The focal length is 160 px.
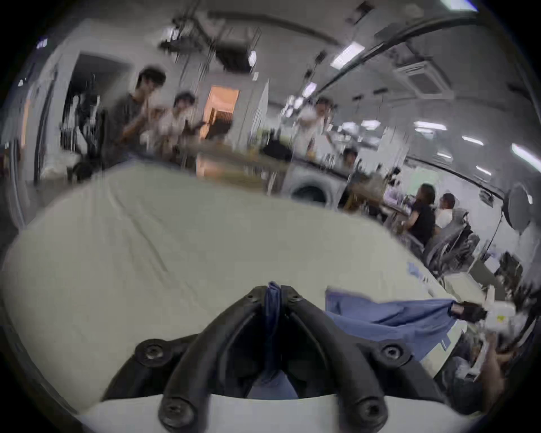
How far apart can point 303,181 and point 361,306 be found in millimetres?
1126

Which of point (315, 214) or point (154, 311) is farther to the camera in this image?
point (315, 214)

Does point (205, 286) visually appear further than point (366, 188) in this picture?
No

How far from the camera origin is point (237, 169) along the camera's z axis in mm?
1159

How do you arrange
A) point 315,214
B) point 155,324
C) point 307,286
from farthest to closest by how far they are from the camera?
point 315,214
point 307,286
point 155,324

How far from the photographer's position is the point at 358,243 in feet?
2.770

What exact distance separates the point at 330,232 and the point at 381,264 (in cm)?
33.9

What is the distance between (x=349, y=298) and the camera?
0.424 m

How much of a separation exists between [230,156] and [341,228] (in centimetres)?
95.1

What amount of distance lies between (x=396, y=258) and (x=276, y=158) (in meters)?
1.143

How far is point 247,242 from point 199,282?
0.808 ft

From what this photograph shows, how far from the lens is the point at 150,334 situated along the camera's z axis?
18.4 centimetres

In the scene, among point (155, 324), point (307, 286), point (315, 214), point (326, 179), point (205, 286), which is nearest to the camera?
point (155, 324)

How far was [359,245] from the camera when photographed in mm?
822

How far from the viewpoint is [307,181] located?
1359 mm

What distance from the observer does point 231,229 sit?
59.7 cm

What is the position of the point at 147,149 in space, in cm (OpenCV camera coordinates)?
(-109.2, -60.0, 106.8)

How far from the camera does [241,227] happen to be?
25.01 inches

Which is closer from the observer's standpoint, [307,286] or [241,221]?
[307,286]

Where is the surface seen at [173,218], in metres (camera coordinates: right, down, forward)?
(-0.358, 0.004, 0.526)

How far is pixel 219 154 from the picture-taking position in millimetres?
1070

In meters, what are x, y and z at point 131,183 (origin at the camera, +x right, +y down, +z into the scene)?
(-0.743, -0.180, 0.630)

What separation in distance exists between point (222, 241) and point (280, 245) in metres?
0.218
